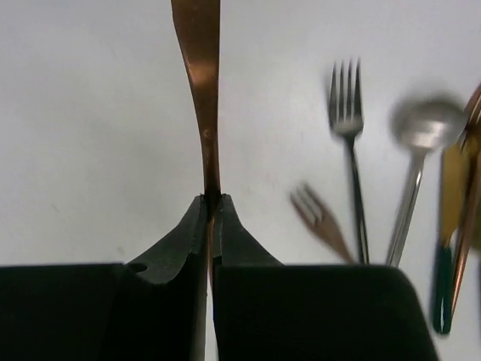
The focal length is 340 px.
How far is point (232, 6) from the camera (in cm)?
26.7
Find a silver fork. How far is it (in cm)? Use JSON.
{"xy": [345, 106], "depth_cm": 26.7}
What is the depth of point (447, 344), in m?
0.291
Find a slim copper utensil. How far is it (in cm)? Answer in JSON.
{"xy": [311, 208], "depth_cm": 28.3}
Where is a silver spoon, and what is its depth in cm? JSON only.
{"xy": [432, 126], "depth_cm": 24.8}
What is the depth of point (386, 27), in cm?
26.2
